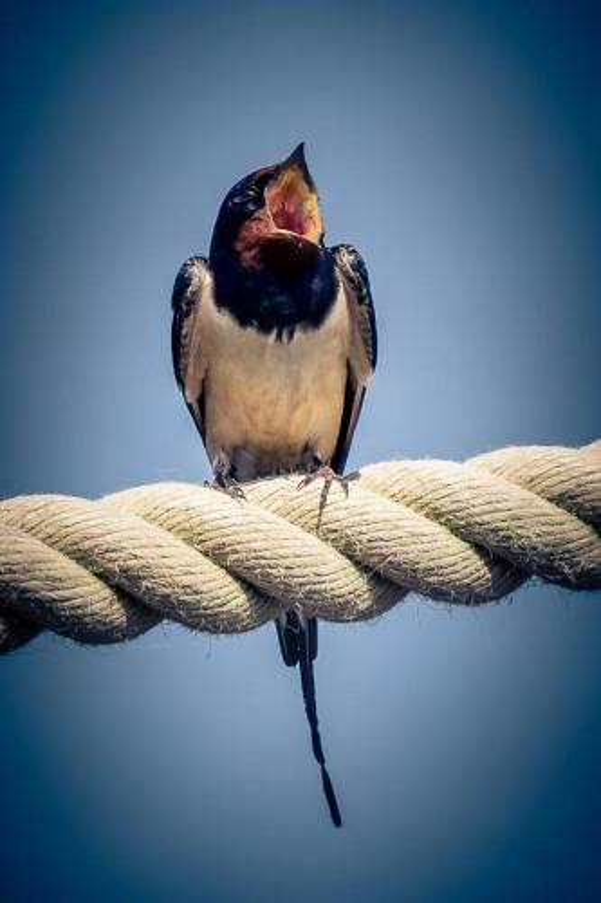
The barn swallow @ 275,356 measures 1.9 inches across.
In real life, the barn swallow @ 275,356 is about 6.5 inches long.
